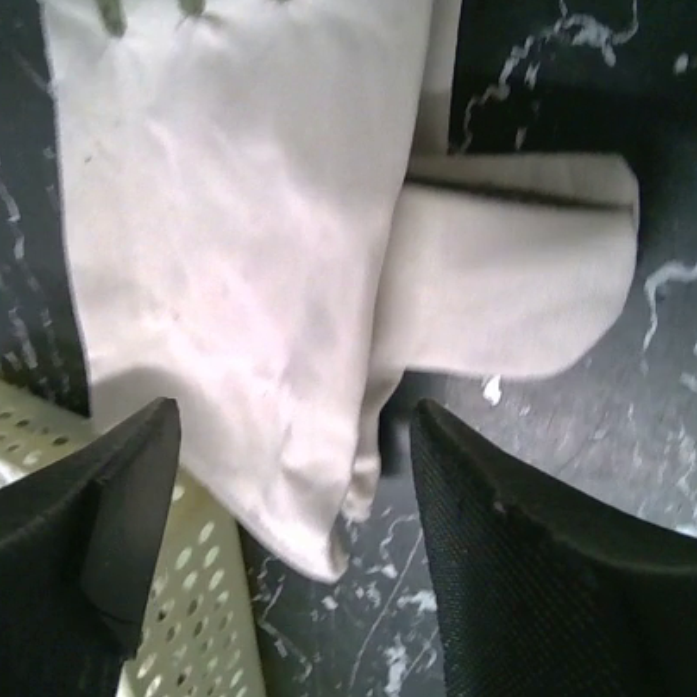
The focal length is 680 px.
| required lateral move for the basket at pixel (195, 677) | left |
